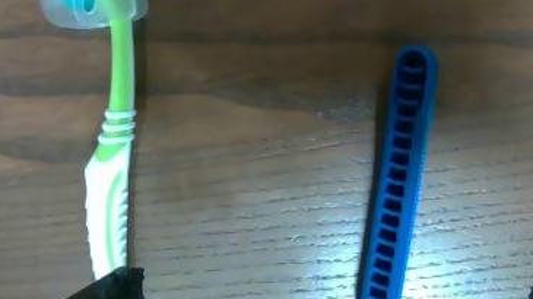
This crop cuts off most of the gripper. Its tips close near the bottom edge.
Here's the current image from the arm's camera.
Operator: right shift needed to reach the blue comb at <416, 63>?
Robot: Yes.
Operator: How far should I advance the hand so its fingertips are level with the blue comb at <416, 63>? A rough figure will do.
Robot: 5 centimetres.
